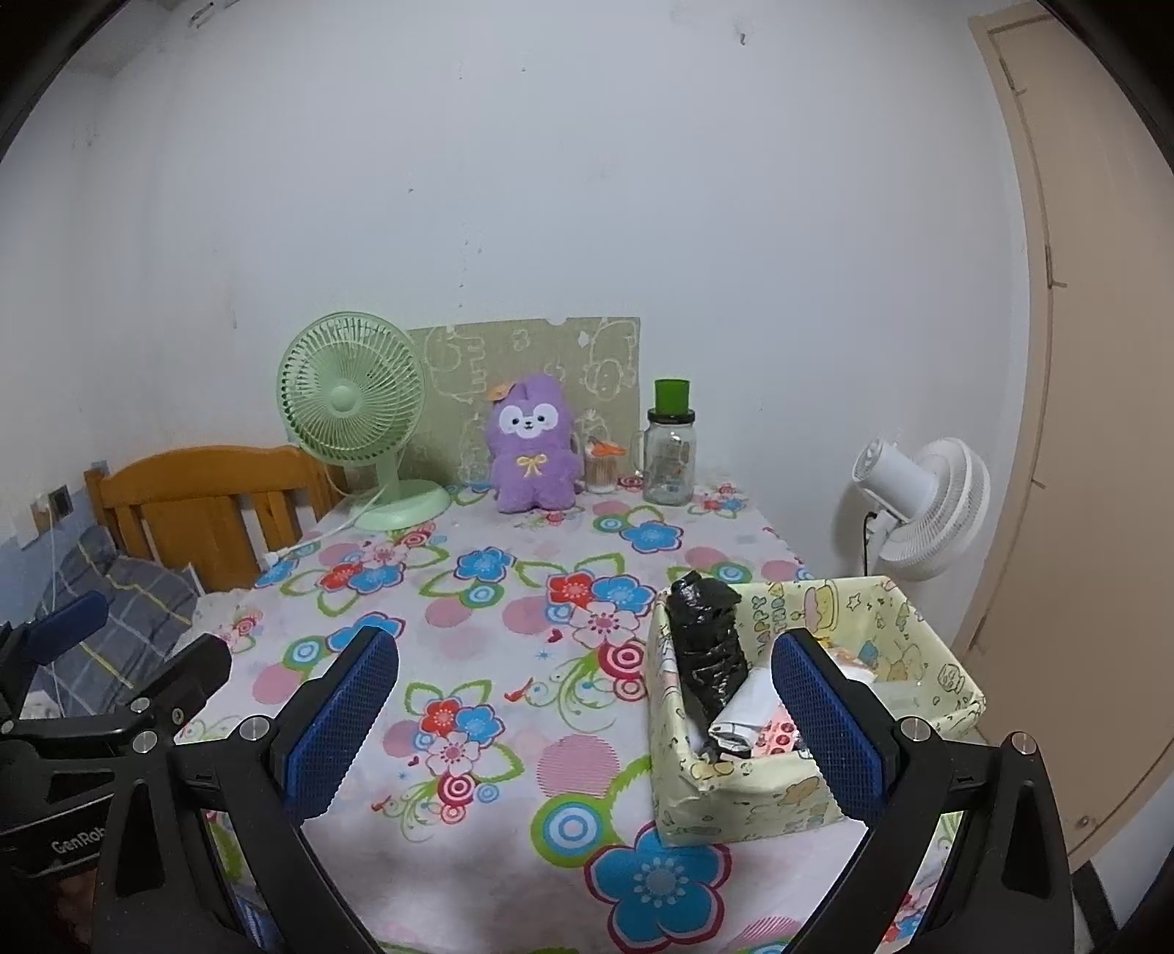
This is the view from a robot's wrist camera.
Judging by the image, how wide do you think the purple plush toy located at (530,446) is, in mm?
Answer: roughly 129 millimetres
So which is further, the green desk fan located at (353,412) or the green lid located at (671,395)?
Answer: the green lid
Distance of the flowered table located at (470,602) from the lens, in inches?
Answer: roughly 18.3 inches
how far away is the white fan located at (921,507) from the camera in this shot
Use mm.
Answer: roughly 646 millimetres
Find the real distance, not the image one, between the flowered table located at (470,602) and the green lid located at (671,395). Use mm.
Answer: roughly 395 millimetres
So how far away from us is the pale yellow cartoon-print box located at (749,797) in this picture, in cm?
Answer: roughly 16.7 centimetres
